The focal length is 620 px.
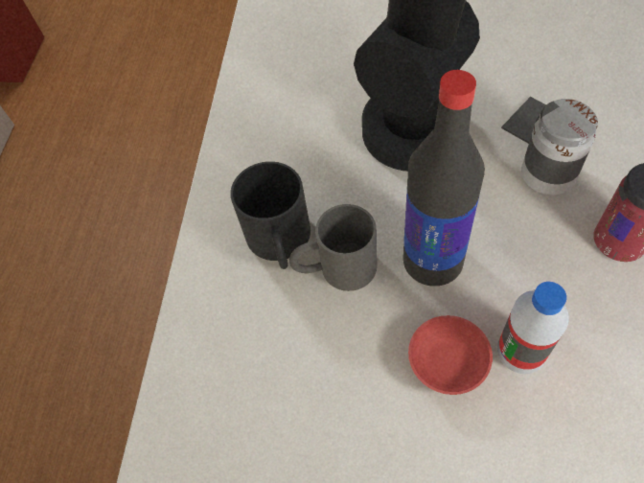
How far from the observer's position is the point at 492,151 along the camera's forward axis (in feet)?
2.788

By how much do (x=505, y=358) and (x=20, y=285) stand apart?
56.20 inches

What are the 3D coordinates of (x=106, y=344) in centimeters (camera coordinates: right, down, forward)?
(-53.7, 25.8, 158.0)

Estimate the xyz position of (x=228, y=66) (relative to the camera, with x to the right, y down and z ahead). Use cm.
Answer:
(-14.6, -27.4, 97.8)

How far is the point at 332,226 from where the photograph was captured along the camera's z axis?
0.744 metres

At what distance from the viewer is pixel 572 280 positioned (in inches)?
29.07

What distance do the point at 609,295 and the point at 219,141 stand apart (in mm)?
561

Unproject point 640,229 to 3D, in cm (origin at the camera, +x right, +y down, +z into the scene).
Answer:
(35.8, -1.3, 67.7)

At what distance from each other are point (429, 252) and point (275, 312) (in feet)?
0.663

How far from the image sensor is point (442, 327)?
706 millimetres

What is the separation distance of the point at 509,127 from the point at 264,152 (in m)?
0.350

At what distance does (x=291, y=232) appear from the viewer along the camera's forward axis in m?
0.746

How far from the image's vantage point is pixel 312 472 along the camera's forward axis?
2.134ft

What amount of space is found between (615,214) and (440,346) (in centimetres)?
25.2

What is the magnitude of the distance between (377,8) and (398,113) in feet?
1.130

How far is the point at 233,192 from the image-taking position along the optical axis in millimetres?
735

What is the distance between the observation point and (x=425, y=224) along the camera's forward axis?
2.110 ft

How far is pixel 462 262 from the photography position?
73.0cm
